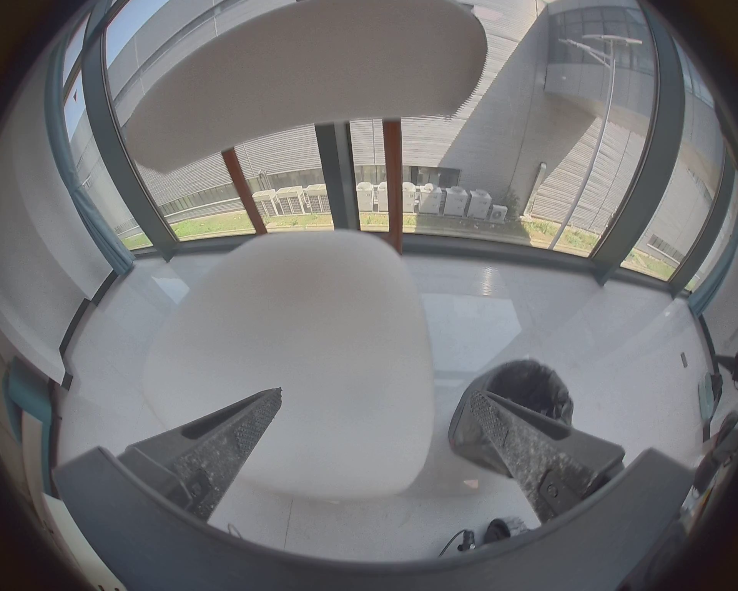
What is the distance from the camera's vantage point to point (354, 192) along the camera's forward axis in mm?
821

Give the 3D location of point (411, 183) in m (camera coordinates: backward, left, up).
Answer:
(-0.770, -0.180, 0.474)

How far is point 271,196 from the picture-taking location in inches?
35.26

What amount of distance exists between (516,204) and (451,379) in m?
0.811

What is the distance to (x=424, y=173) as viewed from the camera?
0.727m

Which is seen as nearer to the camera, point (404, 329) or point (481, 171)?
point (404, 329)

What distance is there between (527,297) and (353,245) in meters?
0.855

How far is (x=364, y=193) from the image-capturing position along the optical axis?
2.729 feet

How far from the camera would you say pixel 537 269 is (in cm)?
84.3

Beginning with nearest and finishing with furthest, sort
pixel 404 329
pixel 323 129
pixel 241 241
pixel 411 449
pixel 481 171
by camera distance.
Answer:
pixel 411 449
pixel 404 329
pixel 323 129
pixel 481 171
pixel 241 241

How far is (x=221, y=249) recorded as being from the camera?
1046 millimetres

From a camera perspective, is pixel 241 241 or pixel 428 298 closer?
pixel 428 298

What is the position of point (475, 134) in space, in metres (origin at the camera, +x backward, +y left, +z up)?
(-0.563, -0.398, 0.601)

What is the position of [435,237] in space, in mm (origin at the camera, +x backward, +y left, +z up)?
(-919, -320, 277)

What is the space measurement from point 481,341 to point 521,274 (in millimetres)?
470

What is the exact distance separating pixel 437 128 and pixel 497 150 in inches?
9.97

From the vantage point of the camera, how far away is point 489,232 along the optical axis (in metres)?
0.872

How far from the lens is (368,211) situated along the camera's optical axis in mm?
901

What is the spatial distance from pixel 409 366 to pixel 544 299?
0.930 m

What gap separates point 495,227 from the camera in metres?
0.842

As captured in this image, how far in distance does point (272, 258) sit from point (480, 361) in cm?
66.6

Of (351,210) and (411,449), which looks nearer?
(411,449)

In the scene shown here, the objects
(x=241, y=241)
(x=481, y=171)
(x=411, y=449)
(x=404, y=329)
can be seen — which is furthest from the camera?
(x=241, y=241)
